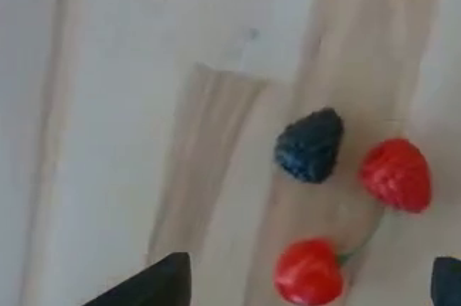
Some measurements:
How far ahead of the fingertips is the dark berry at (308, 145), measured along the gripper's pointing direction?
2.4 inches.
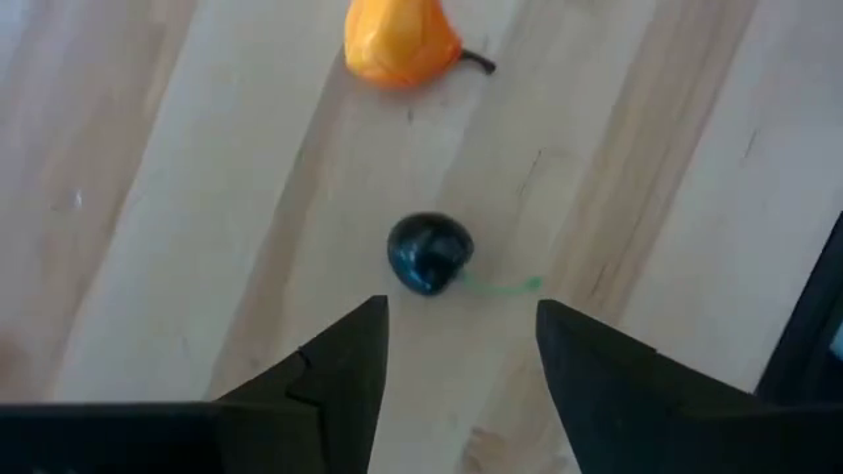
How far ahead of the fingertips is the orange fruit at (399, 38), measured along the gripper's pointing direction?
1.1 inches.
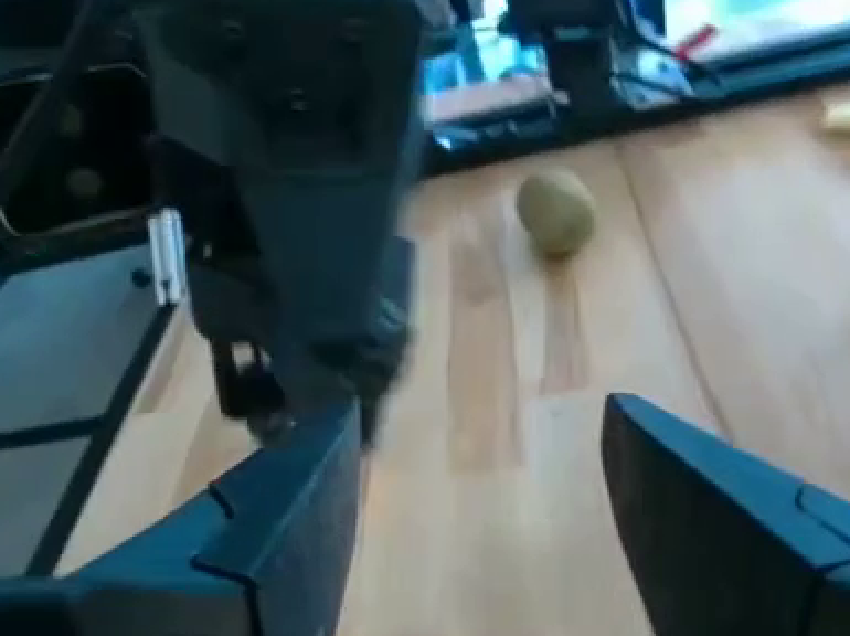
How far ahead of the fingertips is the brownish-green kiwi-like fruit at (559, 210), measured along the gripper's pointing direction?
15.2 inches.
